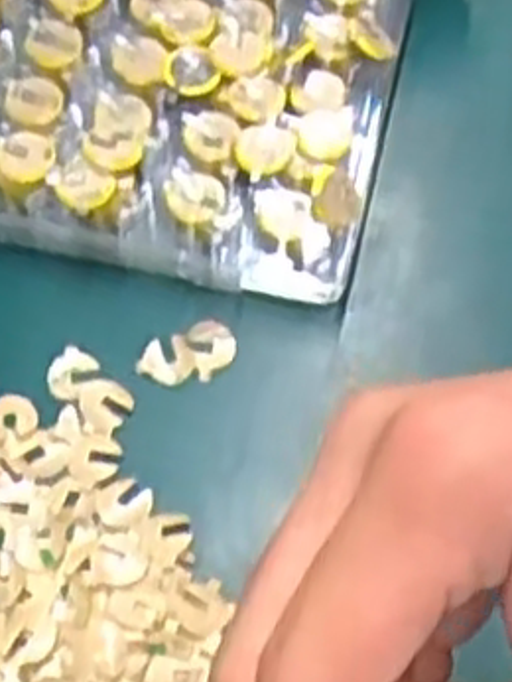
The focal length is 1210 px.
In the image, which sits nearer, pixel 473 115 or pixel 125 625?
pixel 125 625

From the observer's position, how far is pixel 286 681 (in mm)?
199

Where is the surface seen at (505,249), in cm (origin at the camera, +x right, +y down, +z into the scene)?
(9.1, -3.3, 44.6)

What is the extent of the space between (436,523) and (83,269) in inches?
10.07

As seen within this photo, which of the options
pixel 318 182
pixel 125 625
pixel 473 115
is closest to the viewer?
pixel 125 625

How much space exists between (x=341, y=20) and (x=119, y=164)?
9.8 centimetres

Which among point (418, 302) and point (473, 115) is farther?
point (473, 115)

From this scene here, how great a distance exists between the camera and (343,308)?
42.2 centimetres

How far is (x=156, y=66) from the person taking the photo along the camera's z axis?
1.446ft

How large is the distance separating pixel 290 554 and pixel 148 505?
0.173 meters

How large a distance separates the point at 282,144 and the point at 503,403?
23.7cm

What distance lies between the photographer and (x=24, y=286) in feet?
1.399

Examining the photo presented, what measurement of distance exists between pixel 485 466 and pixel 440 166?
273 millimetres

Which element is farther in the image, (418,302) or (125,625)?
(418,302)

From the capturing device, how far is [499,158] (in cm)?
47.1

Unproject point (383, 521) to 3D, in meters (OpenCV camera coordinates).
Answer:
(0.021, 0.029, 0.196)

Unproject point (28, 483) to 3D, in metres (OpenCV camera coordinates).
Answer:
(-0.073, 0.046, 0.392)

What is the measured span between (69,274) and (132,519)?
0.303 feet

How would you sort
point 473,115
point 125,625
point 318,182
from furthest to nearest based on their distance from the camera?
point 473,115
point 318,182
point 125,625

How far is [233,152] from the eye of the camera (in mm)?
427

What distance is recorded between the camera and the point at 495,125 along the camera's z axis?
0.482 meters

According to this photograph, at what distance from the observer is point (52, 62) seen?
0.449 meters

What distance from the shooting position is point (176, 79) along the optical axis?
43.8 centimetres
